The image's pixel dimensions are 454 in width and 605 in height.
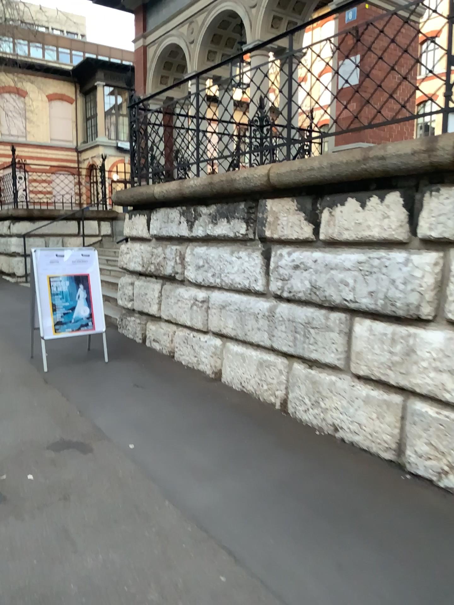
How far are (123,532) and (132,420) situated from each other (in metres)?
1.31

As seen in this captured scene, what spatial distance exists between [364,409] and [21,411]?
252 centimetres

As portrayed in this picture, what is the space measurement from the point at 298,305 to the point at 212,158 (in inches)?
69.9

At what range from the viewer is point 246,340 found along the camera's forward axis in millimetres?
4277

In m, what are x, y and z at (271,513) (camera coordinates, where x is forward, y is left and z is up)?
(2.54, -0.23, -1.10)

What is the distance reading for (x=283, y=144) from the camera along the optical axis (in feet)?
12.9

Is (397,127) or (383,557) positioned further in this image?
(397,127)

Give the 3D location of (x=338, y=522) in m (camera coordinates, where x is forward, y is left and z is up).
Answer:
(2.47, -0.55, -1.11)

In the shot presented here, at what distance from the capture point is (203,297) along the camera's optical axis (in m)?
4.82

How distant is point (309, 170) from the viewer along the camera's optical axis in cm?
345

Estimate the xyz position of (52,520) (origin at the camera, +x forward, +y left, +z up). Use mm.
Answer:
(2459, 853, -1099)

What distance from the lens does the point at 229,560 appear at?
220cm

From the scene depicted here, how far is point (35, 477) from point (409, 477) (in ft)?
7.08

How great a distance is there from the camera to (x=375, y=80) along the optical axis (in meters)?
3.22

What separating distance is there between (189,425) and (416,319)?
1719mm

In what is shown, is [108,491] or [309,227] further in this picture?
[309,227]

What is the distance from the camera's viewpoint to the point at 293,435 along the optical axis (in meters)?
3.49

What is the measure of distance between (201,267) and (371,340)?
6.90ft

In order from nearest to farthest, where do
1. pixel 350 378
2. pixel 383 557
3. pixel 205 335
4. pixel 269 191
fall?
pixel 383 557 → pixel 350 378 → pixel 269 191 → pixel 205 335

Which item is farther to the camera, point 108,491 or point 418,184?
point 418,184

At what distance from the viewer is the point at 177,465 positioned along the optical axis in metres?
3.02

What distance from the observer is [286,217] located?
3.91 metres

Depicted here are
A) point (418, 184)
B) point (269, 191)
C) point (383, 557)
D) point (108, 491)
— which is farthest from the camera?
point (269, 191)
